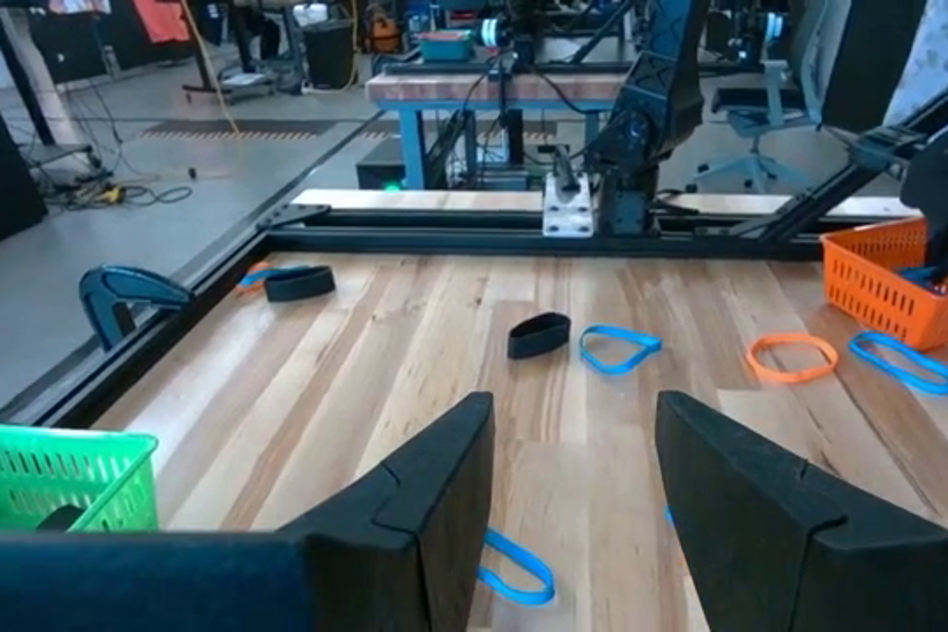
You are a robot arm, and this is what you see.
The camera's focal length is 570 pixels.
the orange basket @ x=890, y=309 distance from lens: 42 cm
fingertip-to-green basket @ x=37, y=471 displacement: 26 cm to the left; 11 cm down; 14 cm forward
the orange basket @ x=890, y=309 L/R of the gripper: right
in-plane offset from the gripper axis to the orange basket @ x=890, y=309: 26 cm to the right; 8 cm down
